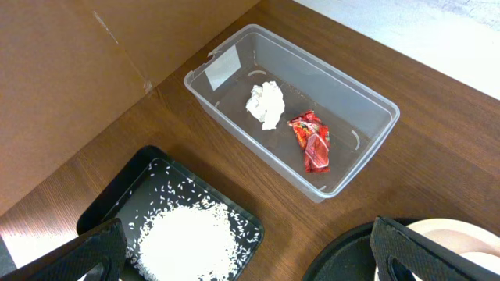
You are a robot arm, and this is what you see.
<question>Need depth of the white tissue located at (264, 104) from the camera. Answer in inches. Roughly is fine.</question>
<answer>It's about 19 in away.</answer>
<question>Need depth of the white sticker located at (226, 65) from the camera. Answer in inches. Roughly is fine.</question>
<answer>It's about 20 in away.</answer>
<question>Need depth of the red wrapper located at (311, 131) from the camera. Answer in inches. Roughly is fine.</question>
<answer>It's about 18 in away.</answer>
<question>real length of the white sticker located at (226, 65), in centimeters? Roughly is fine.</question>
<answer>Somewhere around 8 cm.</answer>
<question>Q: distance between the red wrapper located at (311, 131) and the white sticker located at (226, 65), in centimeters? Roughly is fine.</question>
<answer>Roughly 21 cm.</answer>
